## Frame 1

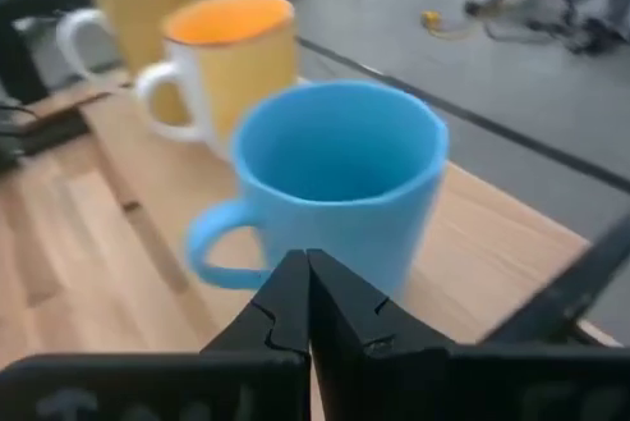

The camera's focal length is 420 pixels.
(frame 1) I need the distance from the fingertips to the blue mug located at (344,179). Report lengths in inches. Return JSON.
{"answer_in": 4.3}
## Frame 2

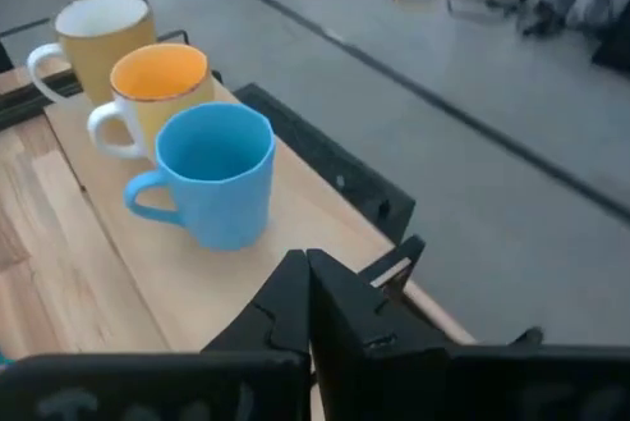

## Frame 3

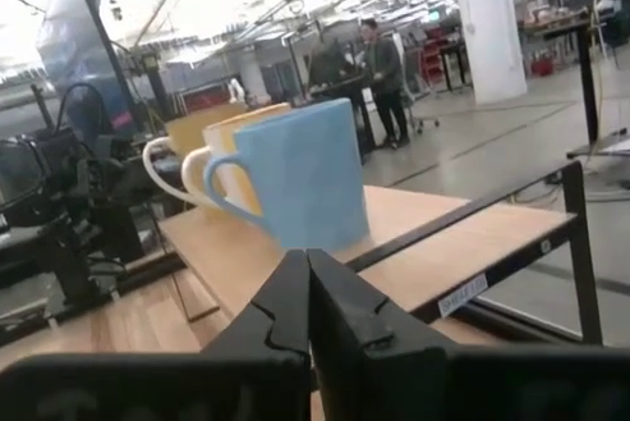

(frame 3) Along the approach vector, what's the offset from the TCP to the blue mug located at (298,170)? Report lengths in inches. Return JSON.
{"answer_in": 4.6}
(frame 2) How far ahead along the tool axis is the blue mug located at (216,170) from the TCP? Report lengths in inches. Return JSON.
{"answer_in": 9.3}
